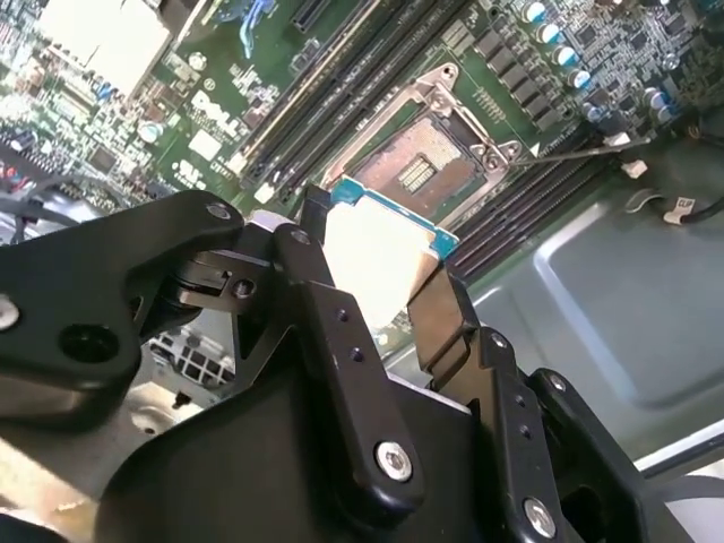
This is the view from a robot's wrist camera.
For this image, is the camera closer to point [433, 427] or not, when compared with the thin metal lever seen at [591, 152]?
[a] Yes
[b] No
[a] Yes
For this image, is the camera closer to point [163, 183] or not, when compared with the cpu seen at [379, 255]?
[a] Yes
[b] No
[b] No
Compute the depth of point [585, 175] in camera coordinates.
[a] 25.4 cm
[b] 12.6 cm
[a] 25.4 cm
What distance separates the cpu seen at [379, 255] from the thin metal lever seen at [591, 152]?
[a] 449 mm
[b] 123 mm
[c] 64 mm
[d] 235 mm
[b] 123 mm
